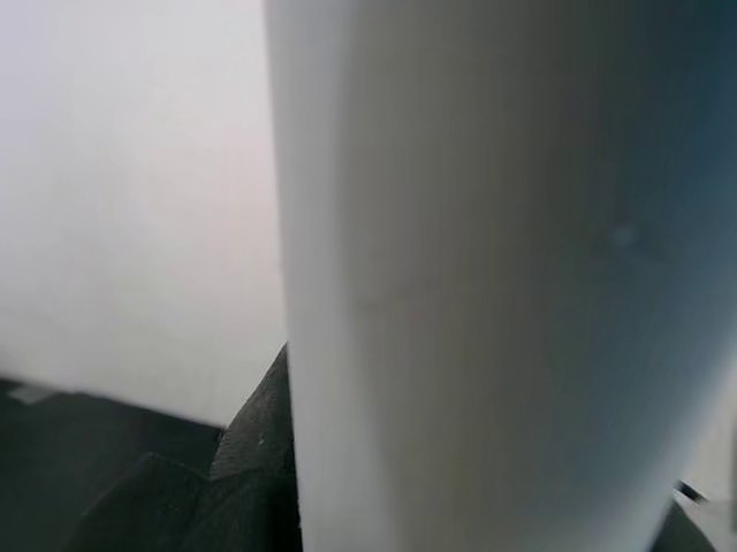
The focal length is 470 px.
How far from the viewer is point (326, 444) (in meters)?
0.079

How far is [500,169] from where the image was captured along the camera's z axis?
0.159m

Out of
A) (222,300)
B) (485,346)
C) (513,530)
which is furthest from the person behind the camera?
(222,300)

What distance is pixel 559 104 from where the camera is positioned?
155 mm

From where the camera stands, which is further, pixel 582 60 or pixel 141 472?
pixel 582 60

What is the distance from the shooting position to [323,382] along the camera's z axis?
112 millimetres

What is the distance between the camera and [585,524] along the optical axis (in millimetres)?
95

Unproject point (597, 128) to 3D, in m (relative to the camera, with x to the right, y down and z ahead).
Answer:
(0.074, -0.049, 0.156)

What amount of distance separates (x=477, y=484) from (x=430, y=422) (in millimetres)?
19

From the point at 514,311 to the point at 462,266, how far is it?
22mm

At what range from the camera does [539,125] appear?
0.156 metres

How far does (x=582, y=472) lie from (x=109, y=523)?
9.6 cm

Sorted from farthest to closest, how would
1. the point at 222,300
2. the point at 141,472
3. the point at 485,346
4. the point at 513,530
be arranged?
the point at 222,300
the point at 485,346
the point at 513,530
the point at 141,472

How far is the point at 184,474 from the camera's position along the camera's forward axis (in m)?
0.064

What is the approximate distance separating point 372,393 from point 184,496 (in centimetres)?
6.3

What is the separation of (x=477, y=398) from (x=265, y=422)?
71 mm

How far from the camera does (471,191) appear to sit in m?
0.162

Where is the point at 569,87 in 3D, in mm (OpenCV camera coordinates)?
(64, -61, 153)

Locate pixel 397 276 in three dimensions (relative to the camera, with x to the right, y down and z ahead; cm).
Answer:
(0.9, 0.0, 16.7)

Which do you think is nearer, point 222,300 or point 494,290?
point 494,290

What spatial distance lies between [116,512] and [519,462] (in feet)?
0.272

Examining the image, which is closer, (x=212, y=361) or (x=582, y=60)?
(x=582, y=60)

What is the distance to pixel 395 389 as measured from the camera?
0.123 meters
